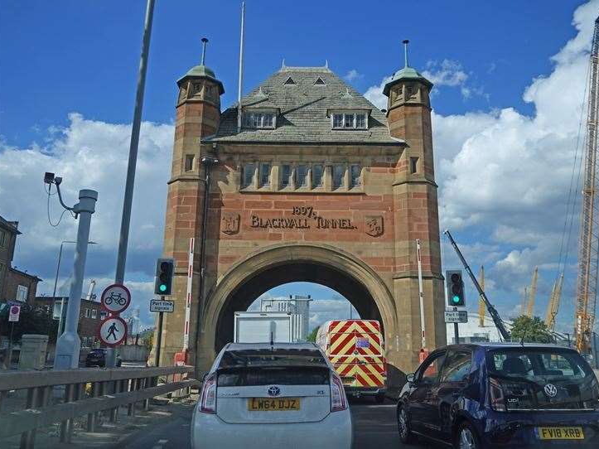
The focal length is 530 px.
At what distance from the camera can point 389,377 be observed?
20.4 metres

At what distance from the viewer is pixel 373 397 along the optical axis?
62.3ft

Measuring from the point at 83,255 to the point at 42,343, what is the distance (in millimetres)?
9153

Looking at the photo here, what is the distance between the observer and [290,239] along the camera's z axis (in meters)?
21.4

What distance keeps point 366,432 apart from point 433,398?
2734 millimetres

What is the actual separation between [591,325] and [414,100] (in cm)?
5887

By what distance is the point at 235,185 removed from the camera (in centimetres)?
2189

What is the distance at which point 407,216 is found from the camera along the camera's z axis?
21.1 metres

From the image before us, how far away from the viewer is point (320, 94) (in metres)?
25.8

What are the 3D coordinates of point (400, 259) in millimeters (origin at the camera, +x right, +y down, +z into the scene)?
(3953, 1375, 20900)

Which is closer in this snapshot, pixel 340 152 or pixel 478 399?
pixel 478 399

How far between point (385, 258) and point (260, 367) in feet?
52.8

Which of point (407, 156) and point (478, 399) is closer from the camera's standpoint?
point (478, 399)

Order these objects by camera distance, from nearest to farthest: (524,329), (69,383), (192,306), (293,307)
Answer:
(69,383)
(192,306)
(293,307)
(524,329)

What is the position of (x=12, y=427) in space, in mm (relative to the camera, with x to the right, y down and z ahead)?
(-2806, 1983, 5239)

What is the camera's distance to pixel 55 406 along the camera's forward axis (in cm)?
625

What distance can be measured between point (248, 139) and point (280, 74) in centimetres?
718

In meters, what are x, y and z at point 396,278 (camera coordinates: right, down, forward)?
(3.77, 2.11, 20.79)

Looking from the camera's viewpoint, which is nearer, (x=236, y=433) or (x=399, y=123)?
(x=236, y=433)

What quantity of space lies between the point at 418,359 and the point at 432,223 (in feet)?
17.7

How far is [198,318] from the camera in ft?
67.2

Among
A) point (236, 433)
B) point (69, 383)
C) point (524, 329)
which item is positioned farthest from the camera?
point (524, 329)

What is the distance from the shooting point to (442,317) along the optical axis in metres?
20.6
